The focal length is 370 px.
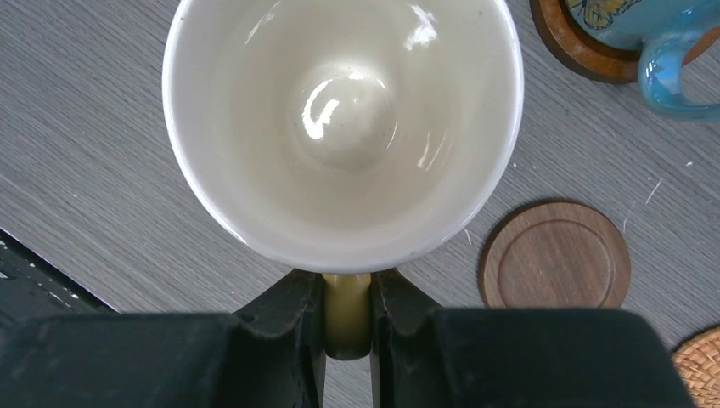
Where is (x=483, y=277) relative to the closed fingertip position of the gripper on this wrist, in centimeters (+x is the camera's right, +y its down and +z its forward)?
(8.1, 2.4, 7.3)

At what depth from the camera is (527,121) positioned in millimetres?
216

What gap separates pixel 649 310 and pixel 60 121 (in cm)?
38.2

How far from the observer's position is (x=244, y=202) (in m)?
0.091

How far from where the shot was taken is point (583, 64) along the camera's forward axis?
0.201 meters

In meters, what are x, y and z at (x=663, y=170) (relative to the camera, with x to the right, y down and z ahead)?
(0.184, -0.023, 0.217)

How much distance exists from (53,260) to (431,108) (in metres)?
0.256

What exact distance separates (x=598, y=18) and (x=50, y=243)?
0.340 metres

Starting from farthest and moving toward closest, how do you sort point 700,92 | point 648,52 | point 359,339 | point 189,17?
1. point 700,92
2. point 648,52
3. point 359,339
4. point 189,17

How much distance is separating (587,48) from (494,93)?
6.30 inches

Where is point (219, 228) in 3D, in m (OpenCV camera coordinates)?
(-0.084, 0.012, 0.227)

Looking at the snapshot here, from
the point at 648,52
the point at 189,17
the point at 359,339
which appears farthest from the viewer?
the point at 648,52

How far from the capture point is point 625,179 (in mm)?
218

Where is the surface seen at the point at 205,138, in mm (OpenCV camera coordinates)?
(-36, -17, 89)

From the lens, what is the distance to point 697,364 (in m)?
0.224

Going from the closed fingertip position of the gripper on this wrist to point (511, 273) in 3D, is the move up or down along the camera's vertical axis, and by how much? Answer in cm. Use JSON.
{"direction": "down", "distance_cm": 2.1}

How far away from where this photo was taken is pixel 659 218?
0.220 m

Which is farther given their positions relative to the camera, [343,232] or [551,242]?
[551,242]

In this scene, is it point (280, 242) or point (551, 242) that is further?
point (551, 242)

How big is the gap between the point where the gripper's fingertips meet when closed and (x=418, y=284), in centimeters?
9.4

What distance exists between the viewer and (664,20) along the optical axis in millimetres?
165

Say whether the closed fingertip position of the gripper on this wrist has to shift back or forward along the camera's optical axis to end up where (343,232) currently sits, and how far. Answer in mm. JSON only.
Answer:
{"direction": "back", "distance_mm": 53}

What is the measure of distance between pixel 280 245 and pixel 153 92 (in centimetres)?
18.5

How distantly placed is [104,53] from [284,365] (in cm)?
24.6

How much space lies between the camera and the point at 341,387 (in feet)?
0.778

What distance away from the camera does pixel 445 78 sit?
0.101 metres

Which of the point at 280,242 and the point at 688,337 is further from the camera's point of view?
the point at 688,337
